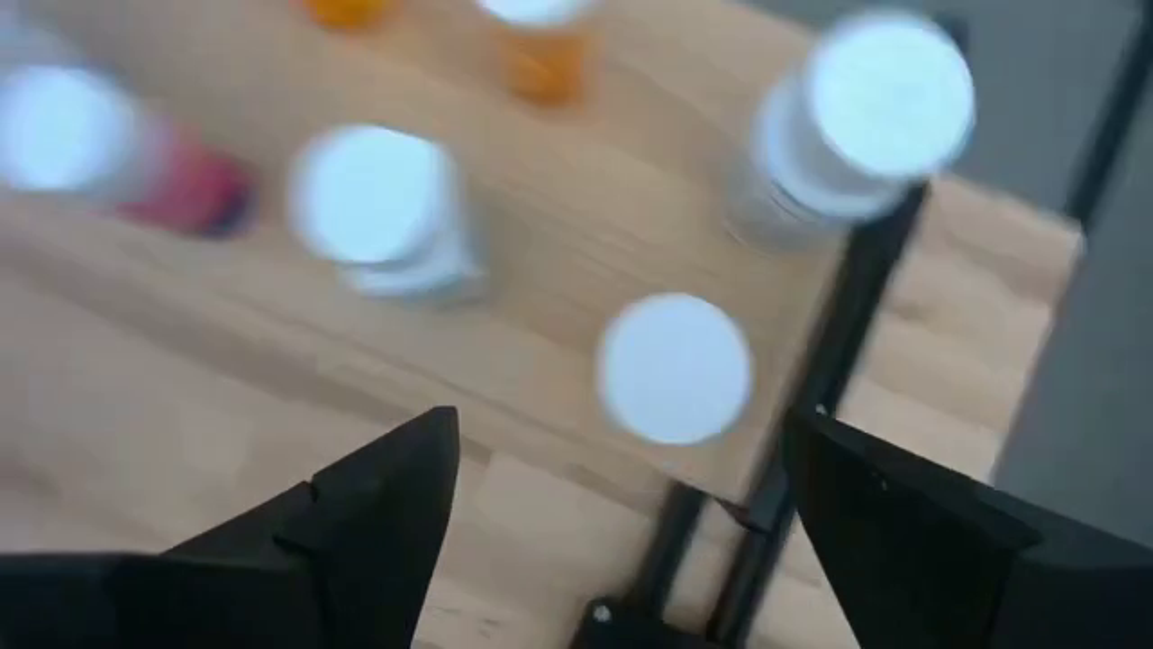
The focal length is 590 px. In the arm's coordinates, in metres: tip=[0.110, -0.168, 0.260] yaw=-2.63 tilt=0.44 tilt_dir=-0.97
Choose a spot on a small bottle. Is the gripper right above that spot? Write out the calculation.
Small bottle: pixel (382, 222)
Where the gripper would land: (616, 406)
Gap right in the image ≈ -0.065 m
Gap up in the image ≈ 0.050 m
Image right, in the arm's axes = (cos(yaw), sin(yaw)) = (cos(-2.63), sin(-2.63)) = (-0.872, -0.490)
Image up, in the arm's axes = (-sin(yaw), cos(yaw)) = (0.490, -0.872)
Move = gap right * image right + gap up * image up = -0.065 * (-0.872, -0.490) + 0.050 * (0.490, -0.872) = (0.081, -0.012) m
Target = tip + move = (0.110, -0.168) + (0.081, -0.012) = (0.191, -0.180) m
Distance to move = sqrt(0.081^2 + (-0.012)^2) = 0.082 m
Lined up (within 0.02 m)? 0.082 >= 0.02, so no
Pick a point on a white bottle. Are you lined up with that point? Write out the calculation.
White bottle: pixel (862, 125)
Where the gripper would land: (616, 406)
Gap right in the image ≈ 0.065 m
Gap up in the image ≈ 0.077 m
Image right, in the arm's axes = (cos(yaw), sin(yaw)) = (cos(-2.63), sin(-2.63)) = (-0.872, -0.490)
Image up, in the arm's axes = (-sin(yaw), cos(yaw)) = (0.490, -0.872)
Move = gap right * image right + gap up * image up = 0.065 * (-0.872, -0.490) + 0.077 * (0.490, -0.872) = (-0.019, -0.099) m
Target = tip + move = (0.110, -0.168) + (-0.019, -0.099) = (0.091, -0.267) m
Distance to move = sqrt((-0.019)^2 + (-0.099)^2) = 0.101 m
Lined up (within 0.02 m)? 0.101 >= 0.02, so no
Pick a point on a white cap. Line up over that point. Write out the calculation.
White cap: pixel (674, 372)
Where the gripper would land: (616, 406)
Gap right in the image ≈ 0.018 m
Gap up in the image ≈ 0.011 m
Image right, in the arm's axes = (cos(yaw), sin(yaw)) = (cos(-2.63), sin(-2.63)) = (-0.872, -0.490)
Image up, in the arm's axes = (-sin(yaw), cos(yaw)) = (0.490, -0.872)
Move = gap right * image right + gap up * image up = 0.018 * (-0.872, -0.490) + 0.011 * (0.490, -0.872) = (-0.010, -0.018) m
Target = tip + move = (0.110, -0.168) + (-0.010, -0.018) = (0.100, -0.186) m
Distance to move = sqrt((-0.010)^2 + (-0.018)^2) = 0.021 m
Already lined up (within 0.02 m)? 0.021 >= 0.02, so no
